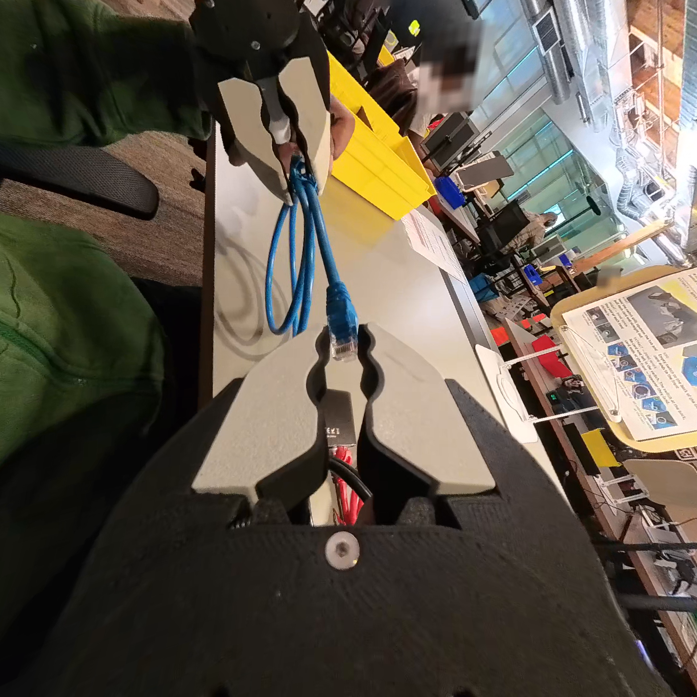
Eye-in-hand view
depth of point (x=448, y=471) 67 mm
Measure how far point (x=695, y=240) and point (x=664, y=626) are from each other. 6250 mm
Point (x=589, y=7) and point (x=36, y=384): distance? 6773 mm
